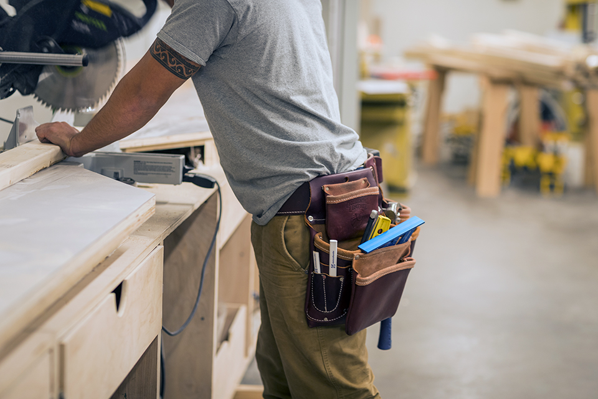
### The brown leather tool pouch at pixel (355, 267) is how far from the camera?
I'd estimate 1798 millimeters.

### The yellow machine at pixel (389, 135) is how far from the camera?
I'd estimate 4586 millimeters.

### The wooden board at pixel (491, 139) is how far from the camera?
I'd estimate 4864 millimeters.

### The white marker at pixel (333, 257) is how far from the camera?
I'd estimate 1803 millimeters.

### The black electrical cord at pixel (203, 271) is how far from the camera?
I'd estimate 2013 millimeters.

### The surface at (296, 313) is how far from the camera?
I'd estimate 1849 millimeters.

